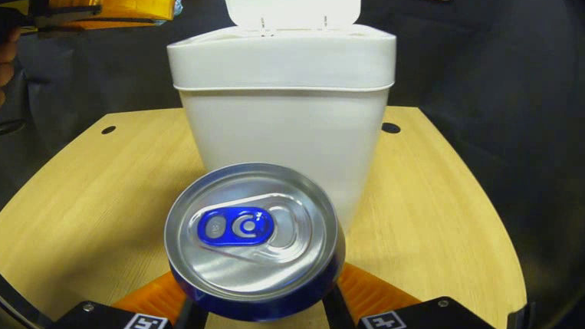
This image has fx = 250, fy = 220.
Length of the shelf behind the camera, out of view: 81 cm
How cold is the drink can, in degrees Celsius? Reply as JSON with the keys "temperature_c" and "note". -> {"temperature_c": null, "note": "The photo can't show how cold the can is."}
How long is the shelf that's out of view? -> The shelf is 81 cm long.
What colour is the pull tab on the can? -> The pull tab is blue.
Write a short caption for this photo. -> Gripper holding a can near a bin
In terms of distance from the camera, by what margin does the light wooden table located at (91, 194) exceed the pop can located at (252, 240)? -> 324 mm, approximately.
